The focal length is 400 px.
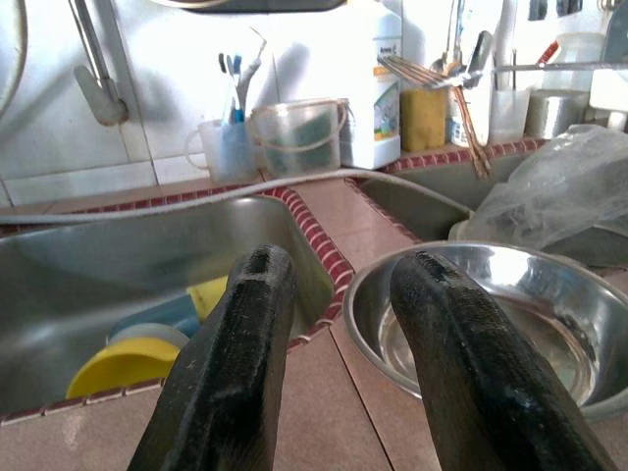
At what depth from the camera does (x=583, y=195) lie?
485 mm

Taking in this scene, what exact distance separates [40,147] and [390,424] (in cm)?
54.9

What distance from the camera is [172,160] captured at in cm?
55.8

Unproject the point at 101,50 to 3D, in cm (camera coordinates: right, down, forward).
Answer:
(-26.5, -22.6, 48.6)

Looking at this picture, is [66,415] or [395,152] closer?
[66,415]

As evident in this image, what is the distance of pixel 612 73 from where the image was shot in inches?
22.22

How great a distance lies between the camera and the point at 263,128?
0.477 m

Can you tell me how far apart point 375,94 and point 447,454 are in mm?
475

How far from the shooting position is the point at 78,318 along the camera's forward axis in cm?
50.4

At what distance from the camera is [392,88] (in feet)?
1.678

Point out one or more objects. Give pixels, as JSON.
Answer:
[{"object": "steel bowl", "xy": [509, 314]}]

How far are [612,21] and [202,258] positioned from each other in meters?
0.686

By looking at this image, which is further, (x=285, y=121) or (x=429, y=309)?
(x=285, y=121)

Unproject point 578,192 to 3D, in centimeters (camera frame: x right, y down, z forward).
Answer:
(32.6, -5.1, 49.1)

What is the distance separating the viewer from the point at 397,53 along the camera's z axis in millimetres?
504

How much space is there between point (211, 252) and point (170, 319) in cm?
13.5

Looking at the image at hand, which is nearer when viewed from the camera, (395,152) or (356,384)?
(356,384)

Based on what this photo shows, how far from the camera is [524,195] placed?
21.21 inches
